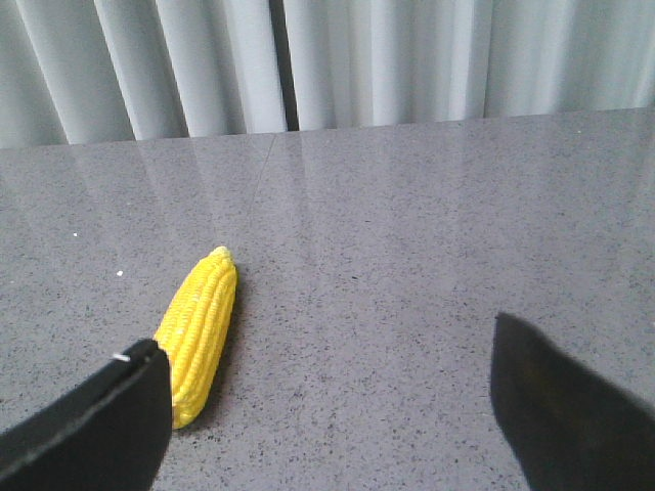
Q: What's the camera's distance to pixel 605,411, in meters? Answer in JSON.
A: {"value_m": 0.078}
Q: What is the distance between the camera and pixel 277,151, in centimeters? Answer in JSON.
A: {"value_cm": 70.8}
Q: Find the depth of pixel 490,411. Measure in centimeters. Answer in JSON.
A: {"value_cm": 33.4}
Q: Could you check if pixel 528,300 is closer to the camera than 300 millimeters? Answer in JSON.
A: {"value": false}
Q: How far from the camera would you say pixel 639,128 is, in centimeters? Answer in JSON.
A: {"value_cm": 66.7}
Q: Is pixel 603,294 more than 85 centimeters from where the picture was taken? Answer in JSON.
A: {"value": false}
